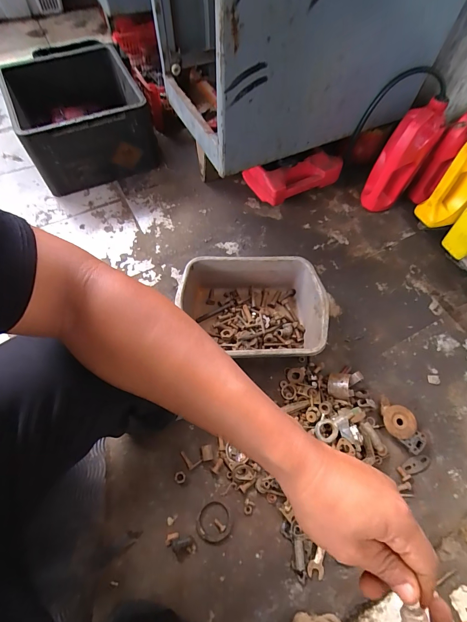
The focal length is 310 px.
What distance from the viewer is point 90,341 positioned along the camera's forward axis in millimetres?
237

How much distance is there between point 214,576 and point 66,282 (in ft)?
2.076

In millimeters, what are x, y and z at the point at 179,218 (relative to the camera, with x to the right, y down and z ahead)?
(-164, -284, 954)

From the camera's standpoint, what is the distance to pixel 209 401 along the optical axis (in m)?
0.236

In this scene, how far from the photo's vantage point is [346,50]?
626 millimetres

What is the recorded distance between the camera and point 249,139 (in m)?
0.743

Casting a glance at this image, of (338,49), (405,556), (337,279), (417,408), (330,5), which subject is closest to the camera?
(405,556)

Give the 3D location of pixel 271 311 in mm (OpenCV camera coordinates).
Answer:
(101, 1, 818)

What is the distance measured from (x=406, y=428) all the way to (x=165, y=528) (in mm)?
546

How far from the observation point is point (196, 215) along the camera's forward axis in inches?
37.99

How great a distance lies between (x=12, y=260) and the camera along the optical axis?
0.199 meters

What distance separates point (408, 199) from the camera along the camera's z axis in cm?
96.3

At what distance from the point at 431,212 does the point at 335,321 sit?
422 mm

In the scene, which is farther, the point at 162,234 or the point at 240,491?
the point at 162,234

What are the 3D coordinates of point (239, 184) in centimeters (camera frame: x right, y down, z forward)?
(2.0, -41.8, 102.8)

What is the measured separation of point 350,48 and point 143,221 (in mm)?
650

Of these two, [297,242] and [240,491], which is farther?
[297,242]

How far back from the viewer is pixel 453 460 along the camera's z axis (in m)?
0.674

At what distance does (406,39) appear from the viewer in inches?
27.38

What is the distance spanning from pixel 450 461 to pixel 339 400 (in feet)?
0.840

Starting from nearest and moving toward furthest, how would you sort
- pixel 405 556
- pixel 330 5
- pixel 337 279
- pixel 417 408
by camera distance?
1. pixel 405 556
2. pixel 330 5
3. pixel 417 408
4. pixel 337 279

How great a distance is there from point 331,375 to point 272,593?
0.431m

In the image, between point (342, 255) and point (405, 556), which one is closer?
point (405, 556)
